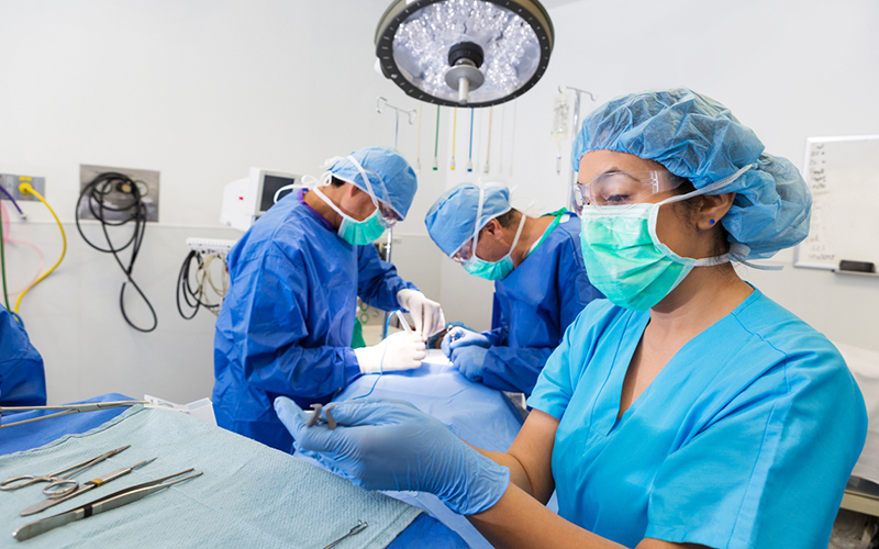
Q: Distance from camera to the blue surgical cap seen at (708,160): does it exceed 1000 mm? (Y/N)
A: N.
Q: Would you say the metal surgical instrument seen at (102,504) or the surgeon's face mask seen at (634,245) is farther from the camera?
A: The surgeon's face mask.
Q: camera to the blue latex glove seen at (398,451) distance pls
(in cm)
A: About 48 cm.
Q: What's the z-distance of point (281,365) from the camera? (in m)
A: About 0.90 m.
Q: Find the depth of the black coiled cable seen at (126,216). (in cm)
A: About 148 cm.
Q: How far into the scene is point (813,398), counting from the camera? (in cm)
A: About 42 cm.
